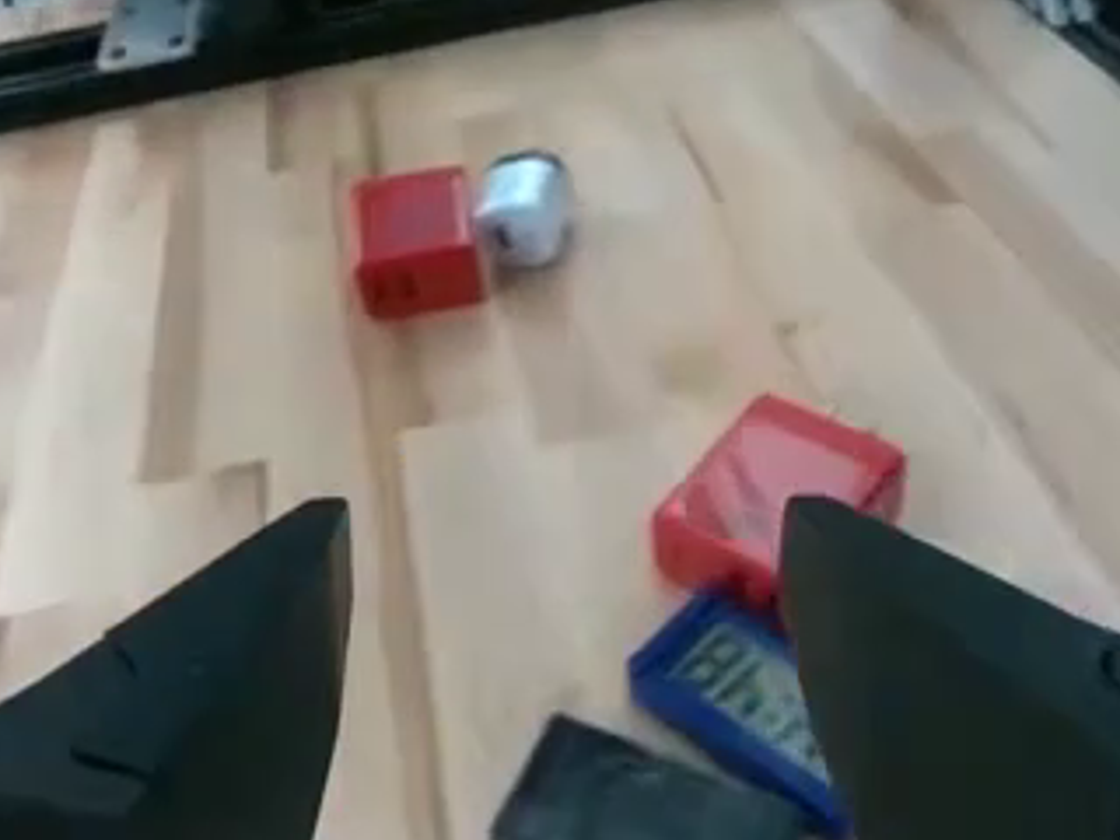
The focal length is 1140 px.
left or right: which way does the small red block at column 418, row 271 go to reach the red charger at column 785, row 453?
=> right
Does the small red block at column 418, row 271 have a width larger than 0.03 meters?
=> yes
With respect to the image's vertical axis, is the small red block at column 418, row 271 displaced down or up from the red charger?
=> up
